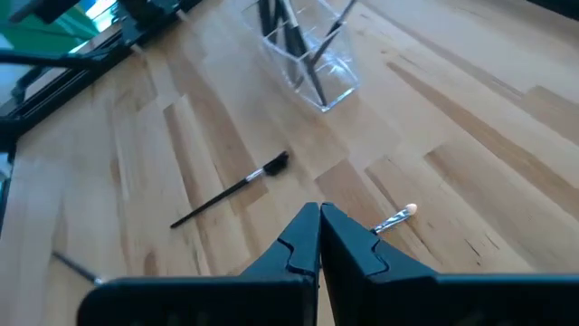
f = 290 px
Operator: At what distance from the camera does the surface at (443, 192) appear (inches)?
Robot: 9.3 inches.
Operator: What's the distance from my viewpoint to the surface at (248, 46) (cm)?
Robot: 43.0 centimetres.
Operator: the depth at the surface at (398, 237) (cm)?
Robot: 23.3 centimetres.
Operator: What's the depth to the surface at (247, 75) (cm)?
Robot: 39.9 centimetres.
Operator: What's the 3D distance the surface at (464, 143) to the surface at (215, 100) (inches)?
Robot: 11.9 inches.
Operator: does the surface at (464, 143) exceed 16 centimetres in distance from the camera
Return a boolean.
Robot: True
